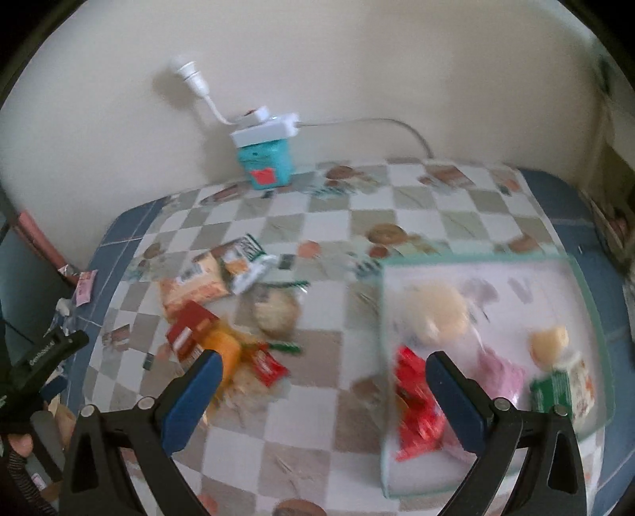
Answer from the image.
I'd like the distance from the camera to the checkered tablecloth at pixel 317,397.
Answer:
0.212 m
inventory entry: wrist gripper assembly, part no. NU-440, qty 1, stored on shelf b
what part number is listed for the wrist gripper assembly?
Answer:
the part number listed is NU-440.
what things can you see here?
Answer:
there's a table with a checked cover, a tray, some snack packets, a power strip with a light bulb, and dark gripper jaws.
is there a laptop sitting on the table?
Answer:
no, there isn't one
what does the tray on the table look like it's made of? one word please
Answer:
plastic
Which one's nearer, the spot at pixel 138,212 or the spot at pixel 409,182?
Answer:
the spot at pixel 409,182
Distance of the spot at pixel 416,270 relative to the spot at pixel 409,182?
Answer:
0.191 m
